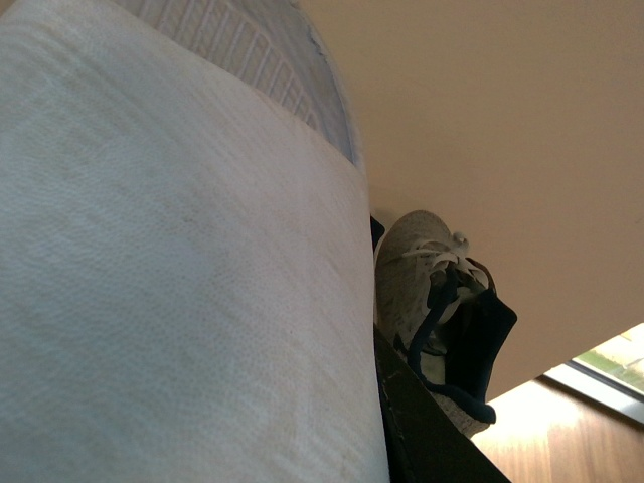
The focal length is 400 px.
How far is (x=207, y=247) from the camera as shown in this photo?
6.1 centimetres

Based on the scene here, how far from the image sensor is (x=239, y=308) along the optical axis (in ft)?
0.200

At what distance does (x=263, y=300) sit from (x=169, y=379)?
17 millimetres

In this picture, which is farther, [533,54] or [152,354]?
[533,54]

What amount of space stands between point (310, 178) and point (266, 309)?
0.082 feet

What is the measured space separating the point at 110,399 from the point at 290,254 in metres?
0.032

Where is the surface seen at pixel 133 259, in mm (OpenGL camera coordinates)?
(-29, -2, -62)

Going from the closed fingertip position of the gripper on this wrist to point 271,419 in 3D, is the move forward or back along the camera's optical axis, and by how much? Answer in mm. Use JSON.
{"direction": "back", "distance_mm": 41}

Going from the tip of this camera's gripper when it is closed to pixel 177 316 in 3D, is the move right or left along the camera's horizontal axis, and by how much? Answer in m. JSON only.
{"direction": "left", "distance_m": 0.030}

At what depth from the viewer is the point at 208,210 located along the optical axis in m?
0.061

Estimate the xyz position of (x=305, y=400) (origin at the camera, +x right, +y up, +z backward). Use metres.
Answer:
(-0.003, -0.025, -0.063)

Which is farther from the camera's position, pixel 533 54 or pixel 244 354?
pixel 533 54

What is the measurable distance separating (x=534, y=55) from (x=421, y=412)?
1.085 feet

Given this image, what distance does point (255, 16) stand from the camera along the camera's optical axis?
0.088 meters

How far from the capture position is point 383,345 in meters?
0.078

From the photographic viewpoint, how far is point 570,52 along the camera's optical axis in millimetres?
301

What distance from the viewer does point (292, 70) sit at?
0.091 metres

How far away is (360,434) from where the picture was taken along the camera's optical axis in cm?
6.5

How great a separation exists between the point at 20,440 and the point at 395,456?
5.1cm

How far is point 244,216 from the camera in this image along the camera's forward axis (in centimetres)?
6.2

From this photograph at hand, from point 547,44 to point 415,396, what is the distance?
330mm

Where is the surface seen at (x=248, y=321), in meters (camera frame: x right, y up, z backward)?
(-0.011, -0.011, -0.061)

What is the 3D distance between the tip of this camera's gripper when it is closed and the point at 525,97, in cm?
30.9

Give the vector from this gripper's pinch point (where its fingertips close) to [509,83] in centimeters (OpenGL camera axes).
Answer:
(14.3, 15.4, -21.9)

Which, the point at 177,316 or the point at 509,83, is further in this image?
the point at 509,83
